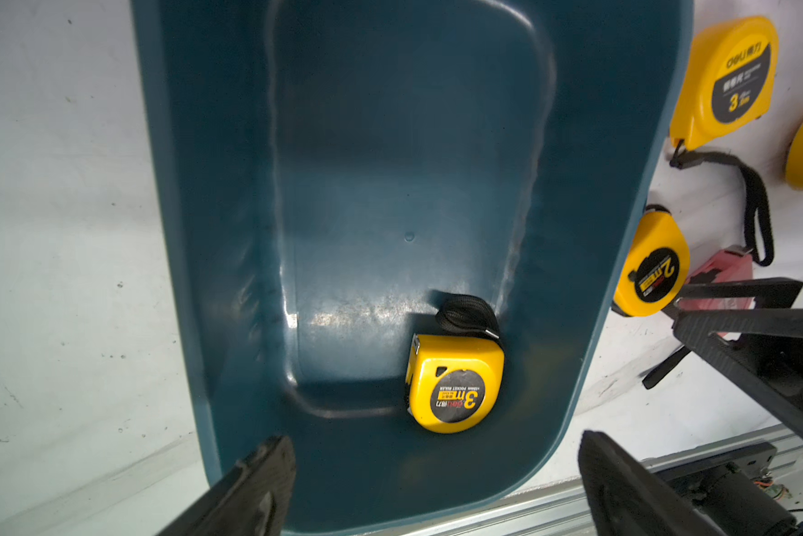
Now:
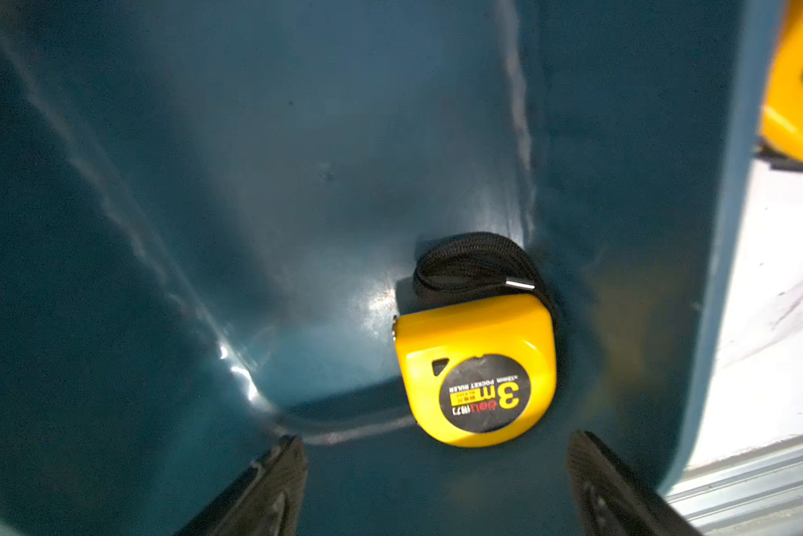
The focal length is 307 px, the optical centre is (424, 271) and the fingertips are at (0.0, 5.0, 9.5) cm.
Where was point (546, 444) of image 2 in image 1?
[479, 438]
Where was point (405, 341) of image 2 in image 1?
[426, 350]
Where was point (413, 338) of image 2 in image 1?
[431, 349]
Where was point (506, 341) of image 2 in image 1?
[480, 365]
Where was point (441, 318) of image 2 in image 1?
[446, 341]
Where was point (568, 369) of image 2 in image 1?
[503, 390]
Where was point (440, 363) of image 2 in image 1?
[441, 369]
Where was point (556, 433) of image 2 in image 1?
[487, 431]
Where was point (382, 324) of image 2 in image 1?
[399, 337]
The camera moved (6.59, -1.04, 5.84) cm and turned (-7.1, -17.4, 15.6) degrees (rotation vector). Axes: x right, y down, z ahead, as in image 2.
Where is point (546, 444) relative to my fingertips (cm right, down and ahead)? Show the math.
Same point in image 1: (479, 438)
Lens distortion: small
With the camera's turn undone = (479, 438) rotated by (7.1, 17.4, -15.6) degrees = (620, 375)
Shift in x = 620 − 546 = 74 px
Pixels from centre = 620 − 424 = 196 px
Depth = (focal length × move right − pixels from centre × move ahead) / shift = (307 × 6.59 − 196 × 5.84) / 74 = (2023.13 − 1144.64) / 74 = 878.49 / 74 = 11.9 cm
Right of the camera ≈ 4.7 cm
Down from the camera ≈ 6.3 cm
Offset = (right, down, depth) − fingertips = (4.7, 6.3, 11.9) − (0.0, 5.0, 9.5) = (4.7, 1.3, 2.4) cm
Between the fingers? no
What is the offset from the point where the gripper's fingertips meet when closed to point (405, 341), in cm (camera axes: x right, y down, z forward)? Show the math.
Same point in image 1: (426, 350)
Lens distortion: small
With the camera's turn undone = (426, 350) rotated by (7.1, 17.4, -15.6) degrees = (537, 298)
Shift in x = 537 − 405 = 132 px
Pixels from centre = 537 − 424 = 113 px
Depth = (focal length × move right − pixels from centre × move ahead) / shift = (307 × 6.59 − 113 × 5.84) / 132 = (2023.13 − 659.92) / 132 = 1363.21 / 132 = 10.3 cm
Right of the camera ≈ -0.6 cm
Down from the camera ≈ 2.2 cm
Offset = (right, down, depth) − fingertips = (-0.6, 2.2, 10.3) − (0.0, 5.0, 9.5) = (-0.6, -2.8, 0.8) cm
Between the fingers? no
